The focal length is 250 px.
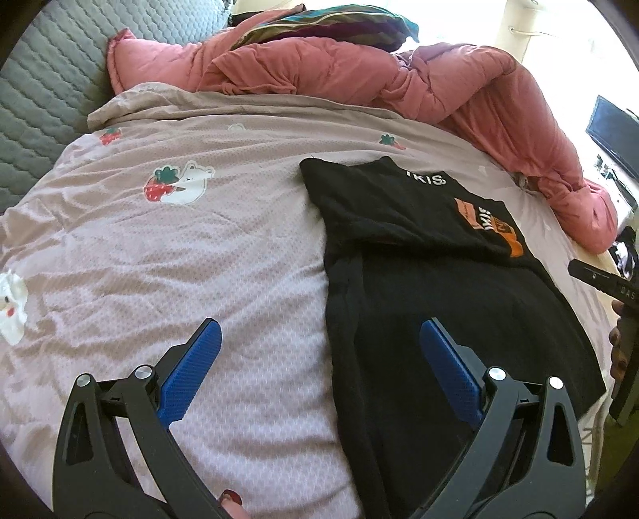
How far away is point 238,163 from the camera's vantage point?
0.309 metres

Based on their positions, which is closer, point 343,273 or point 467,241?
point 343,273

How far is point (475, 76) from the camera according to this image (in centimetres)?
39.8

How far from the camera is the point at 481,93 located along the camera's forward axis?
0.484m

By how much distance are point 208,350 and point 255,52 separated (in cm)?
56.8

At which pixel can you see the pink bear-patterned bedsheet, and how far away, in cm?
[160,260], 18.1 cm

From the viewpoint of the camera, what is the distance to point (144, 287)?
0.157 m

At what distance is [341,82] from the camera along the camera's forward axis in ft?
1.503

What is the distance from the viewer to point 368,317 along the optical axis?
169 mm

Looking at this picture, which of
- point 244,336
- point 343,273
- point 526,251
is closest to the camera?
point 244,336

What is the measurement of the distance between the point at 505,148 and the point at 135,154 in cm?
88.2

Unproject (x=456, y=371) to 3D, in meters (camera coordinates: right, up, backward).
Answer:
(0.051, -0.043, -0.073)

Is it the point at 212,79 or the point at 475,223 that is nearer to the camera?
the point at 475,223

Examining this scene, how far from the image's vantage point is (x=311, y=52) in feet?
1.359

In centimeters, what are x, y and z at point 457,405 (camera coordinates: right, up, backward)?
(5.0, -5.5, -6.7)

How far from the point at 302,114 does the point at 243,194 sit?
312 mm

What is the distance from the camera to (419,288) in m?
0.205

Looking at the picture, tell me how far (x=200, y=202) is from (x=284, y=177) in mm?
114
